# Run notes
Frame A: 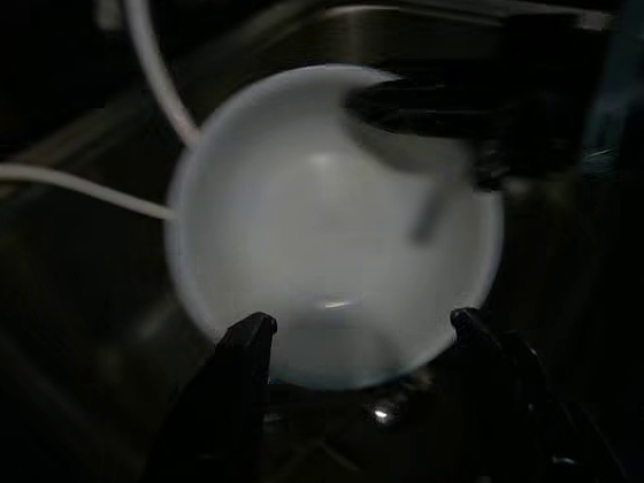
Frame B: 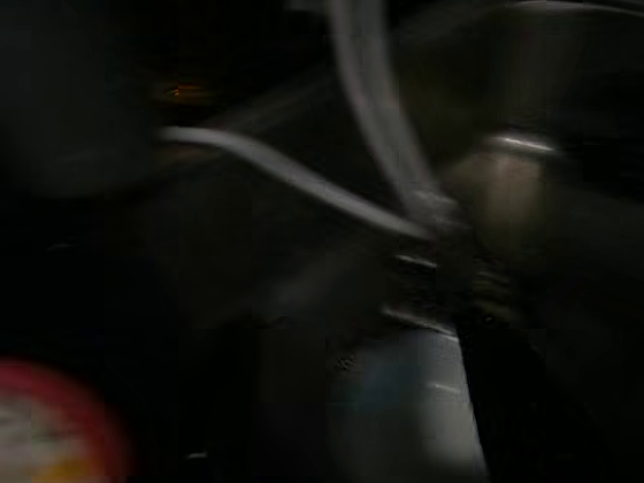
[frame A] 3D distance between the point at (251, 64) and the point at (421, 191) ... 29.4cm.
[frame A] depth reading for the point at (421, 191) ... 21.6cm.
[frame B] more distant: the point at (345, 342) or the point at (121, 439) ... The point at (345, 342).
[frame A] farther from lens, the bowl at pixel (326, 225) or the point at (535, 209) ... The point at (535, 209).
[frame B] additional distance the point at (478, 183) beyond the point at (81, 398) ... 35.3cm.
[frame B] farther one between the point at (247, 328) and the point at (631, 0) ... The point at (631, 0).
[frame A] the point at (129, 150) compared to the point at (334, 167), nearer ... The point at (334, 167).
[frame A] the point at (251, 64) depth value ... 44.5cm.
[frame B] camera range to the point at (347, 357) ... 43.0cm.
